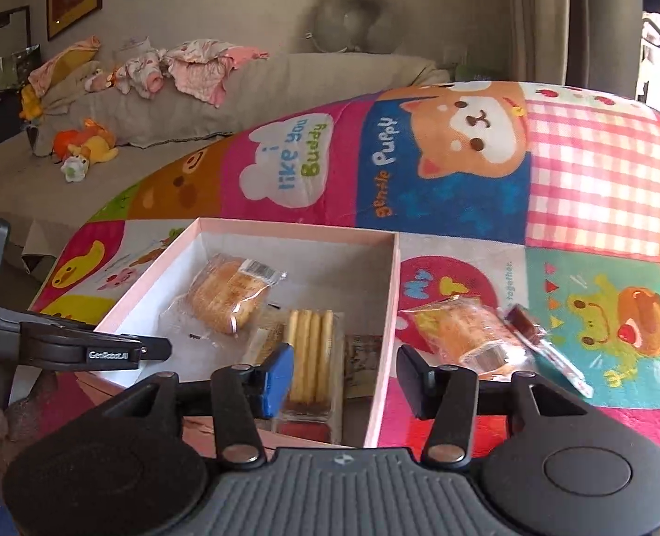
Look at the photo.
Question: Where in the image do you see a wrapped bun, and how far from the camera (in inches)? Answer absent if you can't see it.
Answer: (227, 295), 11 inches

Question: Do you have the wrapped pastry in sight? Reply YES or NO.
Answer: YES

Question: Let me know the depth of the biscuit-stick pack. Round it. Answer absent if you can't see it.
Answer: 9 inches

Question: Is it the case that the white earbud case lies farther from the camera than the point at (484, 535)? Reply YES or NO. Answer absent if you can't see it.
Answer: absent

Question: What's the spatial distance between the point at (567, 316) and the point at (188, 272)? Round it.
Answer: 15 inches

